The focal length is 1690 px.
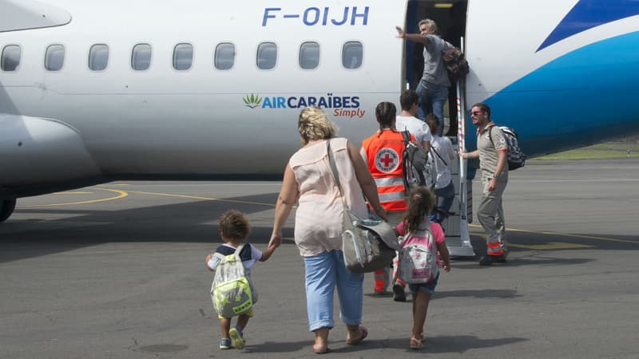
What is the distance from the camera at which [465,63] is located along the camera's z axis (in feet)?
82.3

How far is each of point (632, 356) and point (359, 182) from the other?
2.68 meters

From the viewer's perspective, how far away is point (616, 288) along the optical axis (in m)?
19.6

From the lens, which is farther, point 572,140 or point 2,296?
point 572,140

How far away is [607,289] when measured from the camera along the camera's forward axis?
19.5m

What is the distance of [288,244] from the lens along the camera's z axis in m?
28.3

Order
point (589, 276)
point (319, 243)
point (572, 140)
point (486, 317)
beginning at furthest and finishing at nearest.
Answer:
point (572, 140)
point (589, 276)
point (486, 317)
point (319, 243)

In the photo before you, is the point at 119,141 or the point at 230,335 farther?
the point at 119,141

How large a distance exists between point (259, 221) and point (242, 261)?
22401 millimetres

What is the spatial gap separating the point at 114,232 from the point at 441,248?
1822cm

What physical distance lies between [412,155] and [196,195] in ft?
116

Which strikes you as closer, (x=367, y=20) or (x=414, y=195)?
(x=414, y=195)

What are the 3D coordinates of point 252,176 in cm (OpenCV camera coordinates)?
(-112, -5, 2848)

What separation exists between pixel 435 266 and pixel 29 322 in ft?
14.4

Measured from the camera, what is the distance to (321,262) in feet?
46.3

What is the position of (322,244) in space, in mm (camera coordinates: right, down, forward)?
(23, 541, 14078)

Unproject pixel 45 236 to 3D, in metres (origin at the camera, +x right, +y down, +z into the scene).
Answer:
(-5.06, 1.06, 31.34)

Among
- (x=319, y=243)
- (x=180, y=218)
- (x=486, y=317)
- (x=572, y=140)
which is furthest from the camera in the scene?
(x=180, y=218)

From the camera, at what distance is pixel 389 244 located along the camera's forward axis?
13.8 metres

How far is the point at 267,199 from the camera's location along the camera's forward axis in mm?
49750

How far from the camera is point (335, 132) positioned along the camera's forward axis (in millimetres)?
14516

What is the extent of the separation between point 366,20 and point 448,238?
3883 mm

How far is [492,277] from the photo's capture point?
21.4 meters
